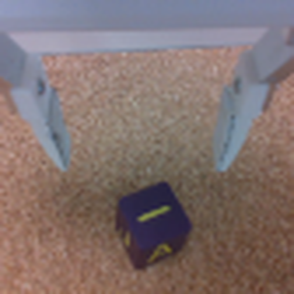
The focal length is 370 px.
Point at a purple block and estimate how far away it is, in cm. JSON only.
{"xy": [152, 222], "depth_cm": 21.1}
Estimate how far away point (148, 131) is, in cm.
29.8
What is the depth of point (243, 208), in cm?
26.5
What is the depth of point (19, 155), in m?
0.27
